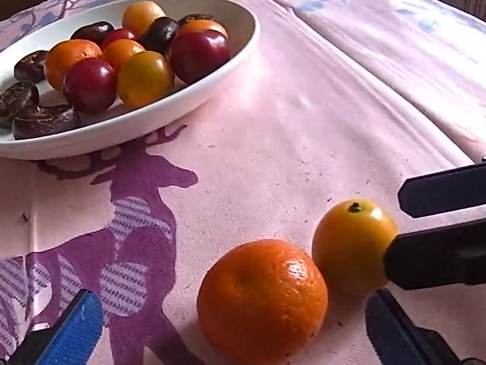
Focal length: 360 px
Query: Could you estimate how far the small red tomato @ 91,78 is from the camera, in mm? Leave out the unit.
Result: 211
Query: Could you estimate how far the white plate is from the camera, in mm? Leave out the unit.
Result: 177
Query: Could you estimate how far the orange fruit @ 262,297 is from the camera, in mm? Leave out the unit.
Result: 110
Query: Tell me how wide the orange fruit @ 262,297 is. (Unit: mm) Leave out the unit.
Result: 44
